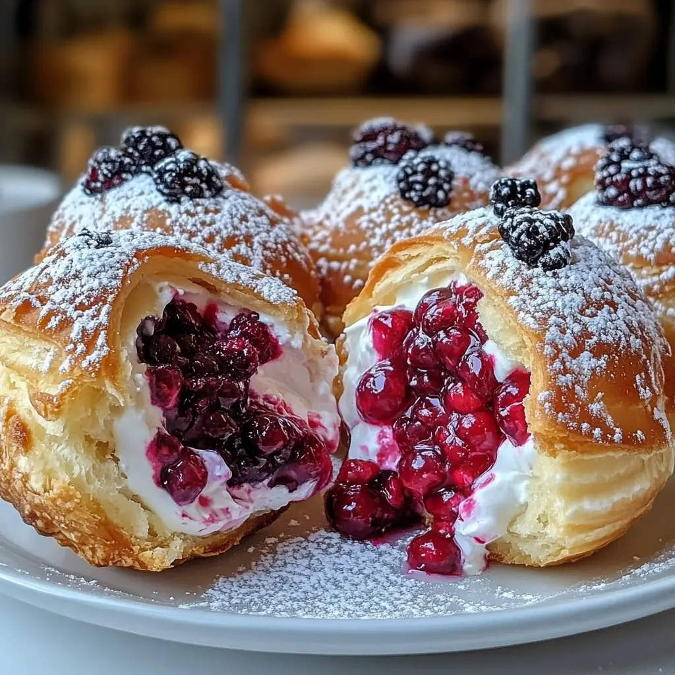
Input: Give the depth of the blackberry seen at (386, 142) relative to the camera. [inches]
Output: 18.0
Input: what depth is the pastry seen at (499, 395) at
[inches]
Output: 13.4
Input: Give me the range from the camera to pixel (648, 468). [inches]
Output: 13.2
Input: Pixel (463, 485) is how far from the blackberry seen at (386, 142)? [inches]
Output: 5.9
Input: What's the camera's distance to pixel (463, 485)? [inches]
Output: 13.7
